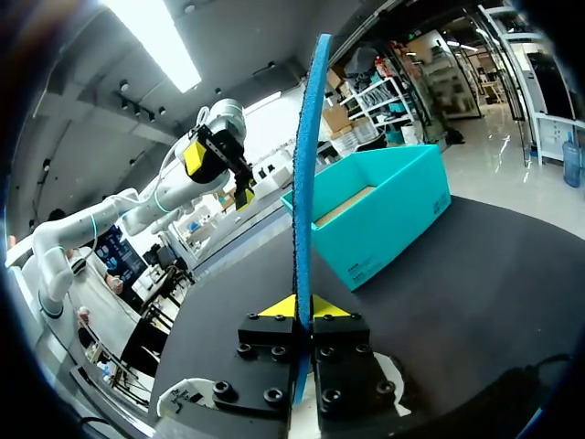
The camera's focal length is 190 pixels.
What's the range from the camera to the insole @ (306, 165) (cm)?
Estimated at 7.4 cm.
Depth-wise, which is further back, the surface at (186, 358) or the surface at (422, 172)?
It would be the surface at (186, 358).
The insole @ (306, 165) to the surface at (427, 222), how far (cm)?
Roughly 35.2 cm in a straight line.
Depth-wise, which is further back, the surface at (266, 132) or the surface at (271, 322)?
It would be the surface at (266, 132).
